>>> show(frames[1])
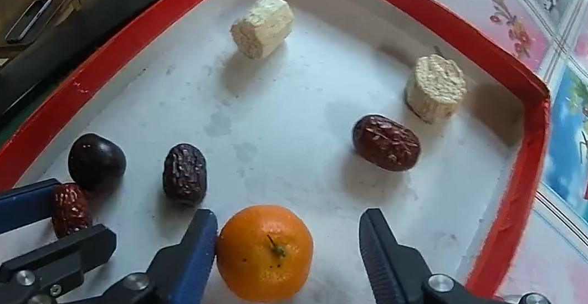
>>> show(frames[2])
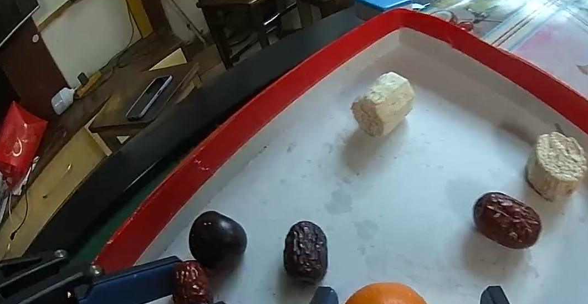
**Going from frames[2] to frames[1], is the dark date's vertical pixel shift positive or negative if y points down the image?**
negative

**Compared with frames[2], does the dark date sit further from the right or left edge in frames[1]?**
right

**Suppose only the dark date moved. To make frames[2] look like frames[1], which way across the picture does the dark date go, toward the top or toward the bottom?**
toward the top

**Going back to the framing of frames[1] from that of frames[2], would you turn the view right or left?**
right

